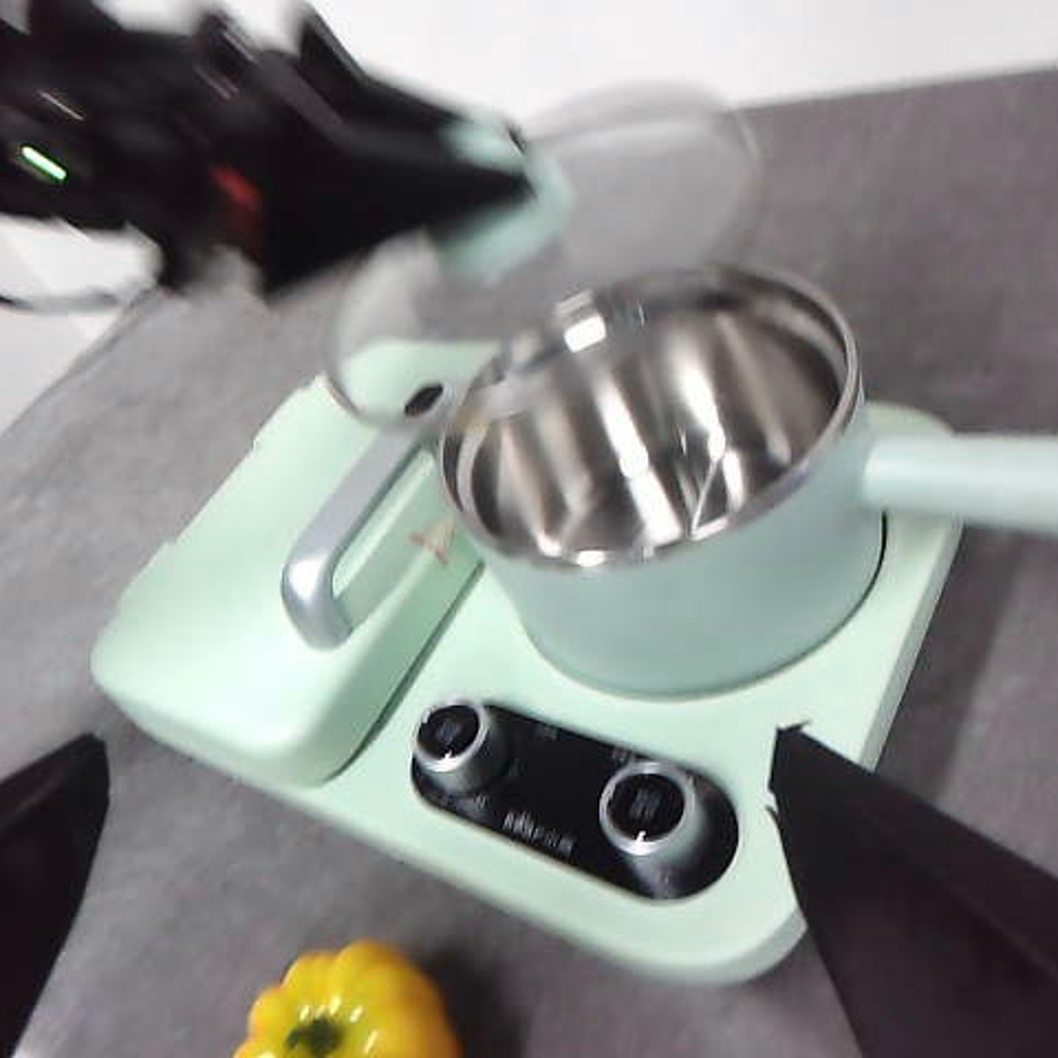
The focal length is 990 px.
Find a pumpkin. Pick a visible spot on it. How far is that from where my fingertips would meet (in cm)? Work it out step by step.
Where the fingertips would meet: at (446, 764), depth ~ 12.3 cm
Pumpkin: at (347, 1008), depth ~ 35.9 cm
Forward = object depth - fingertip depth = 35.9 - 12.3 = 23.6 cm
Right of the fingertips ~ -3.4 cm
Down from the fingertips ~ 14.4 cm
Distance = sqrt(forward**2 + right**2 + down**2) = sqrt(23.6**2 + (-3.4)**2 + 14.4**2) = 27.9 cm
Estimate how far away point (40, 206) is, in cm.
30.6
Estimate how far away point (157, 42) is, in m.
0.30
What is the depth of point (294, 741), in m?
0.41
